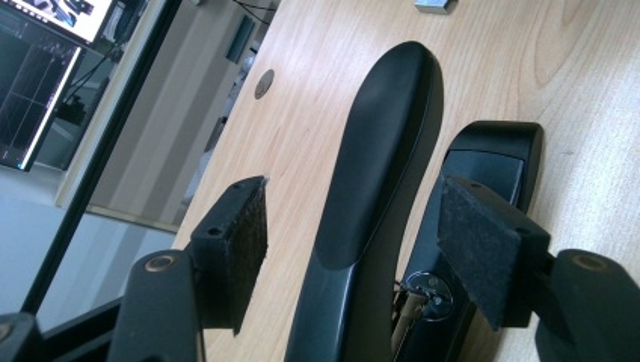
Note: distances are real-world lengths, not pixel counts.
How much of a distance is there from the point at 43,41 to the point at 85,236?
88.8cm

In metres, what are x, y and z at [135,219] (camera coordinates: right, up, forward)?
(-0.773, -0.162, 1.358)

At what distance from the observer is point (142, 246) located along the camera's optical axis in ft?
4.47

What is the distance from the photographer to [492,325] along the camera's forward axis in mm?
76

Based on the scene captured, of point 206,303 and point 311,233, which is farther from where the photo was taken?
point 311,233

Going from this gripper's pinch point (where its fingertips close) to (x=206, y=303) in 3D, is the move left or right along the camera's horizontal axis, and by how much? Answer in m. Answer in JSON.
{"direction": "left", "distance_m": 0.036}

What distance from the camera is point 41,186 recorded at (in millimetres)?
1337

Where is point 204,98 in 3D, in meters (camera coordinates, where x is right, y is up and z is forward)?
(-0.525, 0.369, 1.477)

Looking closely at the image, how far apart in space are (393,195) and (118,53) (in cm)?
158.8

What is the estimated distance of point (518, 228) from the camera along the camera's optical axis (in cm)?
7.0

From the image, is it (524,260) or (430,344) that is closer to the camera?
(524,260)

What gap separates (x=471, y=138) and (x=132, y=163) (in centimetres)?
142.1

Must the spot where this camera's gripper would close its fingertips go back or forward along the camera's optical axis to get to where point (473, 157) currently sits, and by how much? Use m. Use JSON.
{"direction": "forward", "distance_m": 0.073}

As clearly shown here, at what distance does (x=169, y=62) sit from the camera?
4.449ft

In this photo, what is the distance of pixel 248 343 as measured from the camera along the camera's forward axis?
1.006 feet

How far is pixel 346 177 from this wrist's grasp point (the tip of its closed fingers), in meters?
0.02

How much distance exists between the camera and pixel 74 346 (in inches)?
2.34

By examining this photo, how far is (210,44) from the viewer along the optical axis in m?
1.44

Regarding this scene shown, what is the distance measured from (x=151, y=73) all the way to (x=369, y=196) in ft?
4.79

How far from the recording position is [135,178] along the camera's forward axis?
1341 mm

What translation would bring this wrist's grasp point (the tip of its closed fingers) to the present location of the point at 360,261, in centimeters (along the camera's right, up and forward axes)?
(0.5, -2.2, 0.6)

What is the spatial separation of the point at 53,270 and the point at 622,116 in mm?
1252

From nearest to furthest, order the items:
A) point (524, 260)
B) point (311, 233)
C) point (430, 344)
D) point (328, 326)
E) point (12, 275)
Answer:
point (524, 260) → point (328, 326) → point (430, 344) → point (311, 233) → point (12, 275)

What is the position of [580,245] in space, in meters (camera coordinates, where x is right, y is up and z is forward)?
(0.119, -0.030, 0.149)

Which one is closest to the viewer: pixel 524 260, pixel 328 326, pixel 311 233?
pixel 524 260

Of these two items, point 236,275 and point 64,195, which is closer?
point 236,275

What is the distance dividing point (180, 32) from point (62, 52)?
1.897 feet
